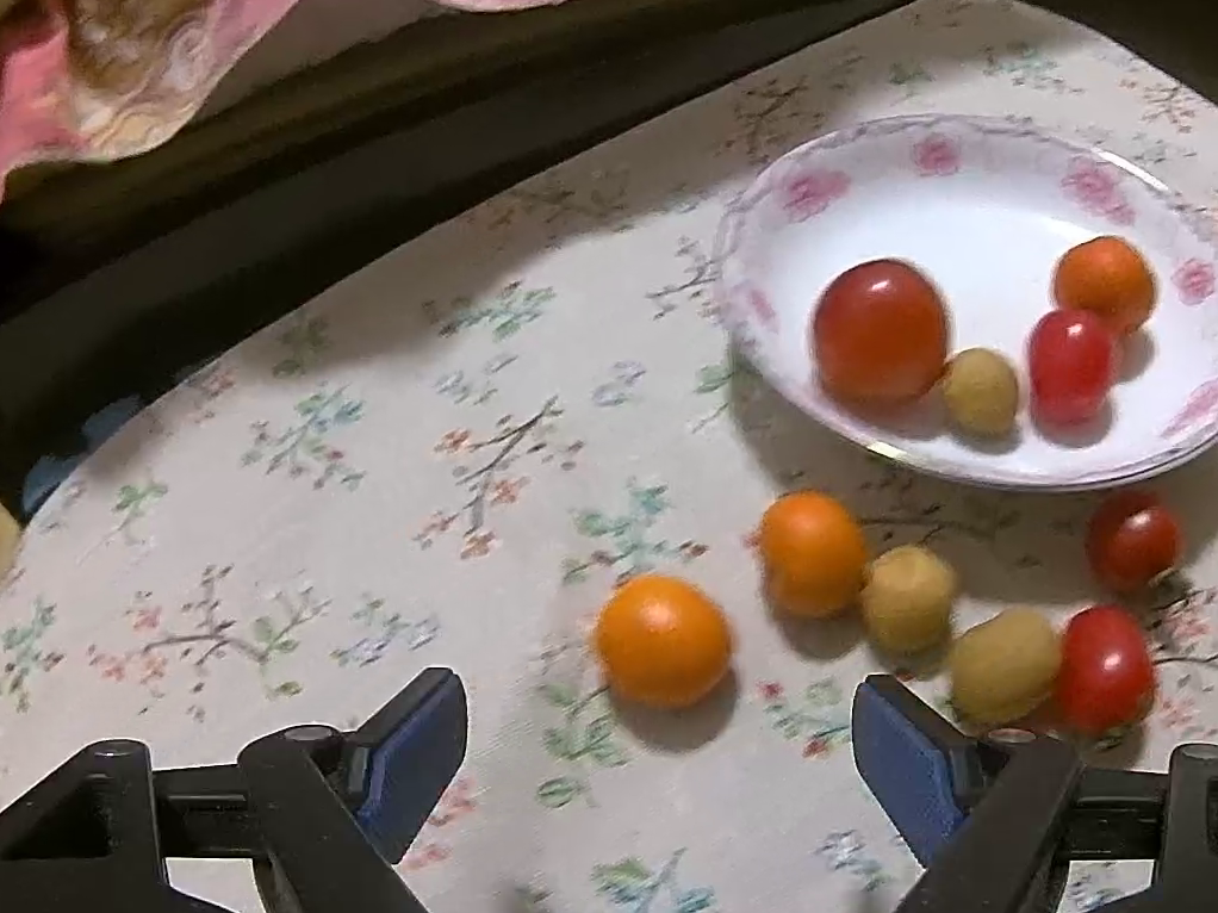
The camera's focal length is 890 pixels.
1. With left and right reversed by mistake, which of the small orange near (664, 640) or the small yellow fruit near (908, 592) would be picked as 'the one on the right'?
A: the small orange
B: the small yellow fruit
A
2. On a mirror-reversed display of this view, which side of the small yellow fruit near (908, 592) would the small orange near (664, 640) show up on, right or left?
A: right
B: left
A
